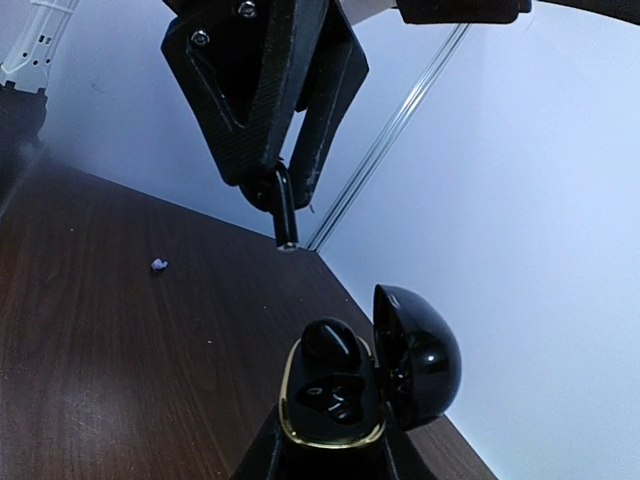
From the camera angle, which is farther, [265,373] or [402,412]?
[265,373]

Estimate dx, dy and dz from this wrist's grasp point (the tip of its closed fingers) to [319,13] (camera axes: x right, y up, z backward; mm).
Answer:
(-3, 127, -2)

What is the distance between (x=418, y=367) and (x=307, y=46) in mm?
94

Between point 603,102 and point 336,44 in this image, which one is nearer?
point 336,44

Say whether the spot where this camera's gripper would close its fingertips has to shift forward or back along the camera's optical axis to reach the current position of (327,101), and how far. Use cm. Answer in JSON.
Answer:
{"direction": "forward", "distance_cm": 2.0}

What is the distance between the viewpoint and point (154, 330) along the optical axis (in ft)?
1.113

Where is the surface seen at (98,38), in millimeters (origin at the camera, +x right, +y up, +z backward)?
(-404, 355, -438)

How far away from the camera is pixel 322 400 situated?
2.79 inches

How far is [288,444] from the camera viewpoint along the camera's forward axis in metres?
0.062

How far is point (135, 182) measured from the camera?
2.030 feet

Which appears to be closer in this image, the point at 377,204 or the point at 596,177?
the point at 596,177

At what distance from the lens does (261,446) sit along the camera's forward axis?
0.063 metres

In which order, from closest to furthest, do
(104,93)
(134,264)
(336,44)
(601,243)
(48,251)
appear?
(336,44), (48,251), (134,264), (601,243), (104,93)

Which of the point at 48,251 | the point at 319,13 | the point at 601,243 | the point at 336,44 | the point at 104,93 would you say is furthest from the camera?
the point at 104,93

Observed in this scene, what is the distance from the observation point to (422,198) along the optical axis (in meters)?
0.762

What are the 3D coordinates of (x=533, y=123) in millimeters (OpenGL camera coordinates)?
(444, 243, -600)

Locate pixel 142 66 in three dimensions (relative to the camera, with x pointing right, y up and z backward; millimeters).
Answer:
(-336, 316, -509)

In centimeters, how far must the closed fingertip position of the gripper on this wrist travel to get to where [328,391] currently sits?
2.7

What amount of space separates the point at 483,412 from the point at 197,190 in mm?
735

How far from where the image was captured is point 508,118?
64.5 centimetres

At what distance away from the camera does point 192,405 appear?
287 mm

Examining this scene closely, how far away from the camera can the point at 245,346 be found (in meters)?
0.418

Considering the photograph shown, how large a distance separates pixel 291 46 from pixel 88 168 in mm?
658

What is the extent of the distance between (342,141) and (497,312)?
54.1 cm

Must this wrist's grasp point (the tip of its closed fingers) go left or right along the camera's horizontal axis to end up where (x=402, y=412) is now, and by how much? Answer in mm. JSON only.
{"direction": "right", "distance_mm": 17}

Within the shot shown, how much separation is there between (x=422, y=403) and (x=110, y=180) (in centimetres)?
70.5

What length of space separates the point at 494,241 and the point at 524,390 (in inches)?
11.45
